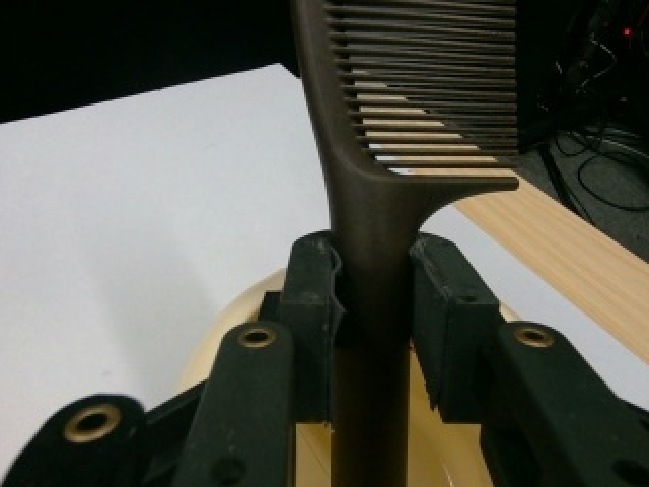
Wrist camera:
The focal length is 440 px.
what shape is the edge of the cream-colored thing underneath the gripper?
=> rounded, curved
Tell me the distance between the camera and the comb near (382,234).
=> 8.5 centimetres
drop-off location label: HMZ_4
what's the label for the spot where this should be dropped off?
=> HMZ_4
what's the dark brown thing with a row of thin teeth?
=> a comb
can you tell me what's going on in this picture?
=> a robot gripper is holding a dark comb upright by its handle over a cream-colored item on a white surface, with some cables on the floor in the background.
